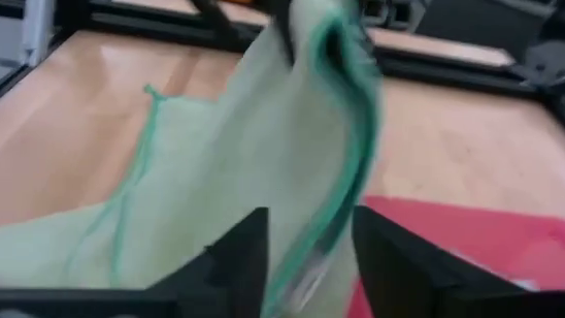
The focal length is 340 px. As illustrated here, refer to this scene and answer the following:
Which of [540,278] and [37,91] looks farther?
[37,91]

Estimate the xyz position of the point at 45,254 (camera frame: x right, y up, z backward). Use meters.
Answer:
(-0.151, -0.061, -0.208)

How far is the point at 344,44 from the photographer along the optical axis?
0.121 m

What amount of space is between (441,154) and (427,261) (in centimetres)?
37.5

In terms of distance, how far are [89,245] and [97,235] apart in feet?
0.044

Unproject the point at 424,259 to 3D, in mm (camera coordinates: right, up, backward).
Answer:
(29, -21, -69)

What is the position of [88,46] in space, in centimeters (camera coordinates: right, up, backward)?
(-26.6, 15.3, -45.0)

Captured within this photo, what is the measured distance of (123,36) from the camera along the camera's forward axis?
0.483 meters

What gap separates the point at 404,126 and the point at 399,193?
12.2 centimetres

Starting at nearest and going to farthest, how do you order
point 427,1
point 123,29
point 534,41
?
point 123,29, point 534,41, point 427,1

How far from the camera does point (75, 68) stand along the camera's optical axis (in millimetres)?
410

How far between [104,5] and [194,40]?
5.74 inches

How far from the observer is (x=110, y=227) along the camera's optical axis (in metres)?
0.257

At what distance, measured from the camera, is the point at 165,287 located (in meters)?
0.057

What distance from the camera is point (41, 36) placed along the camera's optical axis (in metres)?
0.406

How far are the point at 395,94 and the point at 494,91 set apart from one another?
17.7 centimetres

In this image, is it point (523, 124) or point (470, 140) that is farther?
point (523, 124)

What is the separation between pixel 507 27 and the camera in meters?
1.664

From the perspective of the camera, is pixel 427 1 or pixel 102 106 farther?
pixel 427 1

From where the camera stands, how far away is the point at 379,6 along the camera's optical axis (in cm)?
204.3

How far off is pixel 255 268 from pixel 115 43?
1.590 feet

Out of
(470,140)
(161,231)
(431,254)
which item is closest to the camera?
(431,254)

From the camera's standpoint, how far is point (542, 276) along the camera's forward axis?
265mm
